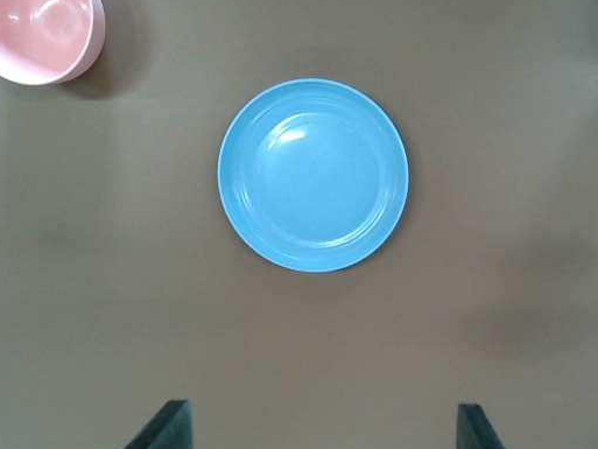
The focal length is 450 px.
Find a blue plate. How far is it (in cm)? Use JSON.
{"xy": [312, 161], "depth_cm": 48.2}
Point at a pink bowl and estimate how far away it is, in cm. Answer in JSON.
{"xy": [43, 14], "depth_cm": 46.3}
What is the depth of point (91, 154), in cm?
50.2
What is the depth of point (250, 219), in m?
0.49
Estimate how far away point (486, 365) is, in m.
0.52
